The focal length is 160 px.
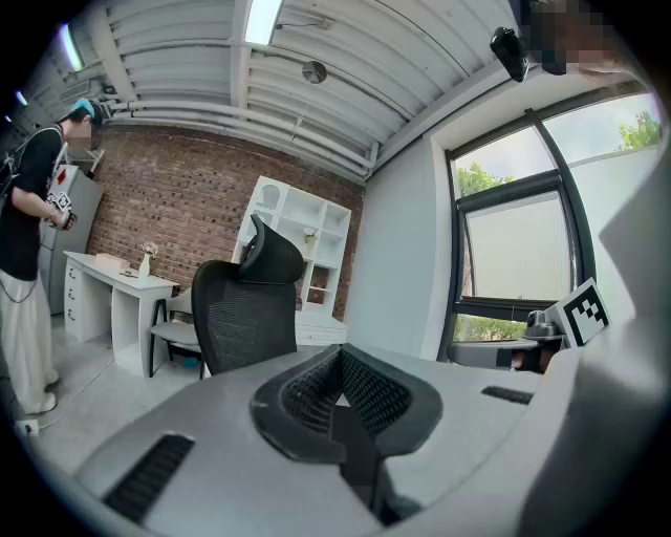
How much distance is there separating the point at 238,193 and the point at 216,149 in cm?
69.0

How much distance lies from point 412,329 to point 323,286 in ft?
3.467

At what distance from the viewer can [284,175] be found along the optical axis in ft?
5.556

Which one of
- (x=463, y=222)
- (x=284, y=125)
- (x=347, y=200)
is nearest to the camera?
(x=463, y=222)

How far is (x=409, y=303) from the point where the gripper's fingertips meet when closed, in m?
1.161

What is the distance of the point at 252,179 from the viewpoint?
1532mm

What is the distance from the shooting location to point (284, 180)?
1692 millimetres

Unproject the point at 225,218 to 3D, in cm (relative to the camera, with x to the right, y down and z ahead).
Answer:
(-115.3, -48.9, 141.4)

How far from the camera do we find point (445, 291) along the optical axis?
3.399 ft

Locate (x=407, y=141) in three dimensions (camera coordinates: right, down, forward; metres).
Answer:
(0.769, -1.368, 1.388)

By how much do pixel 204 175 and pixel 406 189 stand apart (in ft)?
7.053

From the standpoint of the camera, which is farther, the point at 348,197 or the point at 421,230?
the point at 348,197

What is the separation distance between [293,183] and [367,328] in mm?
1821

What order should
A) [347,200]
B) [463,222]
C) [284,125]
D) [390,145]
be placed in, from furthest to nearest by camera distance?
1. [347,200]
2. [390,145]
3. [284,125]
4. [463,222]

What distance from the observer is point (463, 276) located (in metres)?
1.022

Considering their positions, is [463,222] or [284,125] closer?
[463,222]

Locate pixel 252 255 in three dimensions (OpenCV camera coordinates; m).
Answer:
(-0.178, -0.022, 0.309)

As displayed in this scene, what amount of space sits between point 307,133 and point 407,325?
79.94 inches

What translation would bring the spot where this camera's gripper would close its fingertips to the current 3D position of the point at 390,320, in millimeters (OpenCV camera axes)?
(433, 400, 1123)

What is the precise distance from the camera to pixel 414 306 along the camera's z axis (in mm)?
1061

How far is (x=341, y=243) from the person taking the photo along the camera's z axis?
1.667 metres

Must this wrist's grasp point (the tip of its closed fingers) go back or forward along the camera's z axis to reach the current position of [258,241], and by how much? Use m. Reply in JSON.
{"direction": "forward", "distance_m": 0.203}

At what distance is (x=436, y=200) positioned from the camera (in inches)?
41.90

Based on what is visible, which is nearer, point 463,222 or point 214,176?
point 463,222

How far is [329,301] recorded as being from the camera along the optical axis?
160.3 centimetres

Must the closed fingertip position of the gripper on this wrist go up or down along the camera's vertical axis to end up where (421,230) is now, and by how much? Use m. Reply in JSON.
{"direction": "up", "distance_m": 0.336}

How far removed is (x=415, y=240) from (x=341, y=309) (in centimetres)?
118.9
